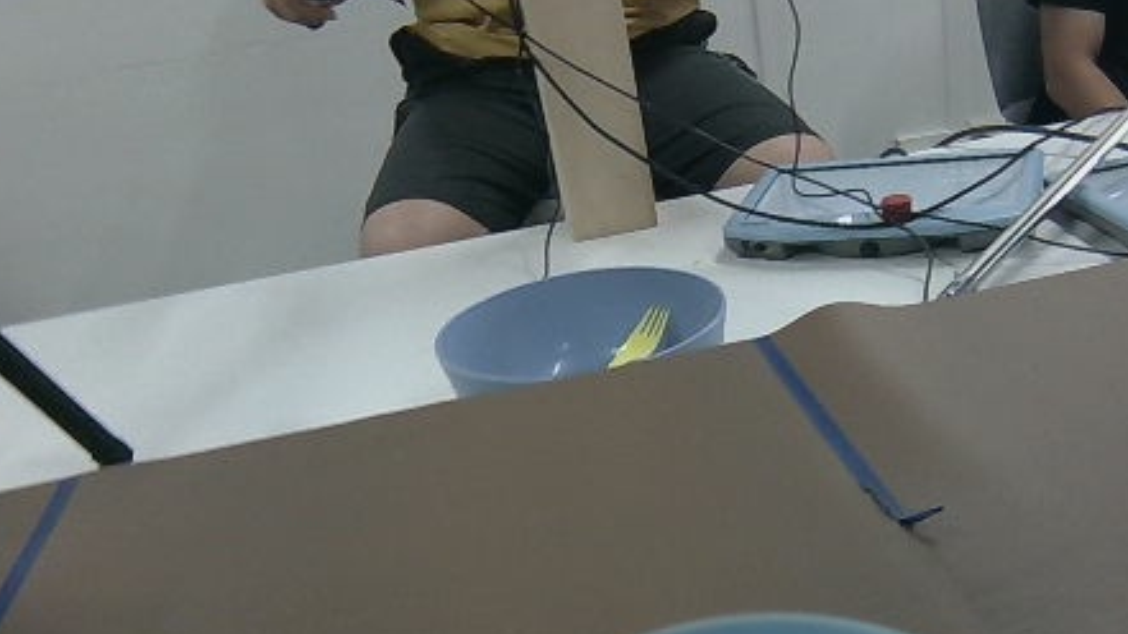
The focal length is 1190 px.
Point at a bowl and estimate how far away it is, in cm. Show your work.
Pixel: (556, 328)
Endpoints: (435, 351), (721, 296)
Size in pixels = √((721 − 435)² + (351 − 296)²) = 291 px
Real size ≈ 19.6 cm
Depth = focal length × real size / size in pixels = 1190 × 19.6 / 291 = 80.2 cm
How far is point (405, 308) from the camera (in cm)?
114.4
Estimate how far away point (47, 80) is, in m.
2.226
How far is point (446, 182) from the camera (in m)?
1.398
